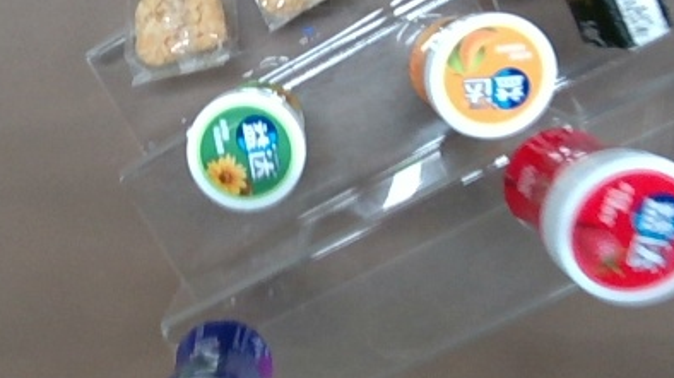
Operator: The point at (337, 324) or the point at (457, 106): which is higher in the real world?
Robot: point at (457, 106)
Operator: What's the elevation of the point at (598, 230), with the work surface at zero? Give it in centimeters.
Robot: 23
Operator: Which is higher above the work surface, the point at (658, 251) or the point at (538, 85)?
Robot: point at (658, 251)
